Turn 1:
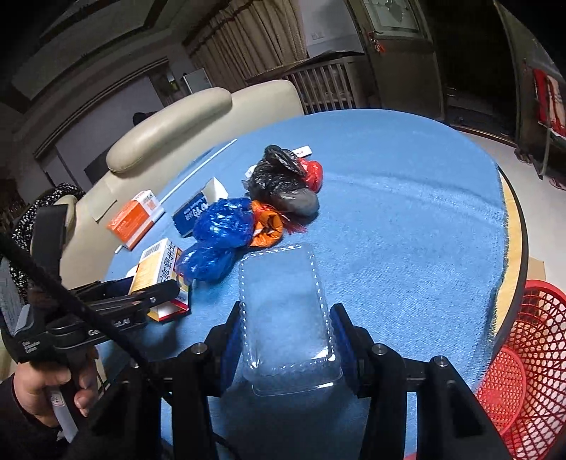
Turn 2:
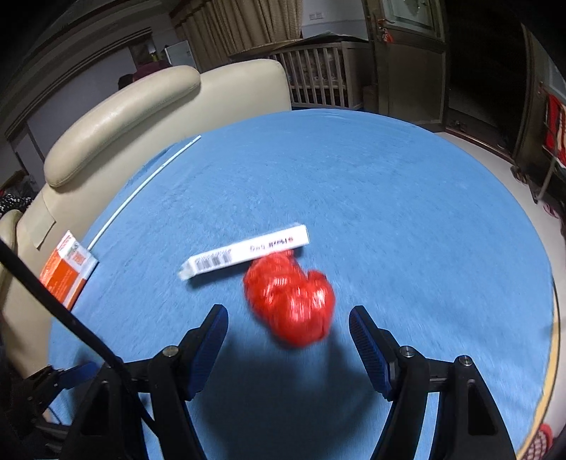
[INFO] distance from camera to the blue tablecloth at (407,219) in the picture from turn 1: 21 cm
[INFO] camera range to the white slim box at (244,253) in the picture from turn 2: 17 cm
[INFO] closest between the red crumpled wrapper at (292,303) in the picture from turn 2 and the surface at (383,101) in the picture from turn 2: The red crumpled wrapper at (292,303) in the picture from turn 2
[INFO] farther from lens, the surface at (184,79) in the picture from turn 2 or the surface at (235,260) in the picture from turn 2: The surface at (184,79) in the picture from turn 2
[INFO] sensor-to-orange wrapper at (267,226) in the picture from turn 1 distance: 24 cm
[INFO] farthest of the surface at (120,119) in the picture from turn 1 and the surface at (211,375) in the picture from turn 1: The surface at (120,119) in the picture from turn 1
